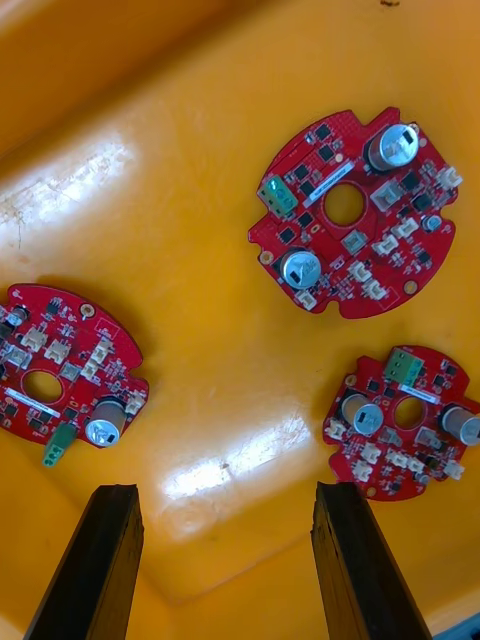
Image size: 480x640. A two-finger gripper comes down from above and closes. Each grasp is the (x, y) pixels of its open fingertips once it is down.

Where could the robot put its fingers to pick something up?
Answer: [[258, 264], [337, 268]]

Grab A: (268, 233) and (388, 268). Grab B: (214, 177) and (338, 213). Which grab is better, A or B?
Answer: B

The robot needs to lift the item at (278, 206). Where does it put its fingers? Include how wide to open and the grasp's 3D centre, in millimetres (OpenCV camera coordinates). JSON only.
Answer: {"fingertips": [[249, 223], [305, 170]], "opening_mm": 33, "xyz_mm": [20, -50, 173]}

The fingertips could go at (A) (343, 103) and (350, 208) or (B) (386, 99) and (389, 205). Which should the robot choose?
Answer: B

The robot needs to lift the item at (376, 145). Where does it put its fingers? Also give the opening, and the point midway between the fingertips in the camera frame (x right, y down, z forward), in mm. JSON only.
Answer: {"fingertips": [[367, 110], [405, 192]], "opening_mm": 39, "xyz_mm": [67, -68, 168]}

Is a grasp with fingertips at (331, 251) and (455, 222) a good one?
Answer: No

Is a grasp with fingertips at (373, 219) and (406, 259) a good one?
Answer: Yes

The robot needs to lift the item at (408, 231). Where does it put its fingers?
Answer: [[378, 221], [406, 253]]

